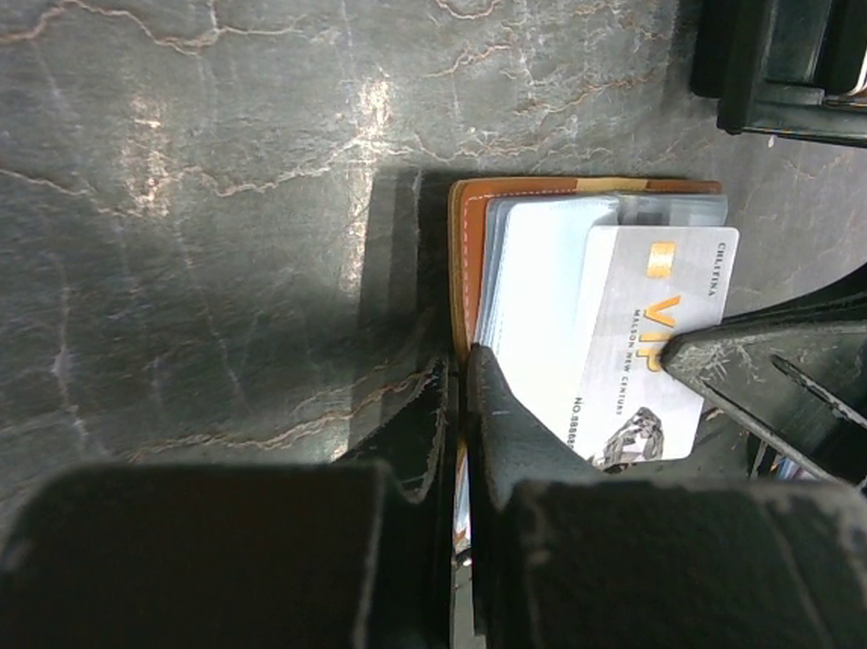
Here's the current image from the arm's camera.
Report fingertip-to-pale credit card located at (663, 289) range.
Answer:
approximately 7.6 centimeters
